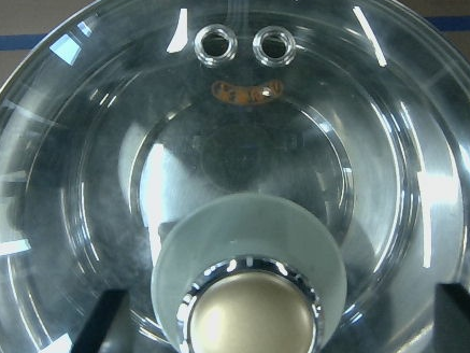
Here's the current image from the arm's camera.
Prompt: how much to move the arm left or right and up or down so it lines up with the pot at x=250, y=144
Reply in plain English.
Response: To center the pot on the tool axis, the gripper moves 0.8 cm to the left and 3.1 cm up.

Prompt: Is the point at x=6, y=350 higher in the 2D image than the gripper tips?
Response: No.

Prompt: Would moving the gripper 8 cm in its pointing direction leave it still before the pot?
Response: Yes

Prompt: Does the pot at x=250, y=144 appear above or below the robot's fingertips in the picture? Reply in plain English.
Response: In the picture, the pot at x=250, y=144 is above the robot's fingertips.

